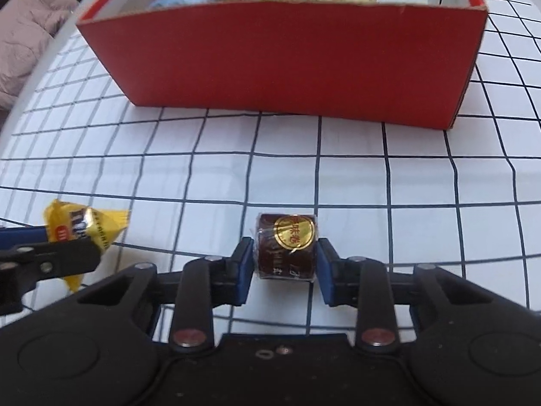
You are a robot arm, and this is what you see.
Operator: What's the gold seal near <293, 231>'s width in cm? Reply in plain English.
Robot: The span of the gold seal near <293, 231> from edge to edge is 1.9 cm.
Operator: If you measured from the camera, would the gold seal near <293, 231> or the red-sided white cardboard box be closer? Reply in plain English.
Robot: From the camera's viewpoint, the closer of the gold seal near <293, 231> and the red-sided white cardboard box is the gold seal.
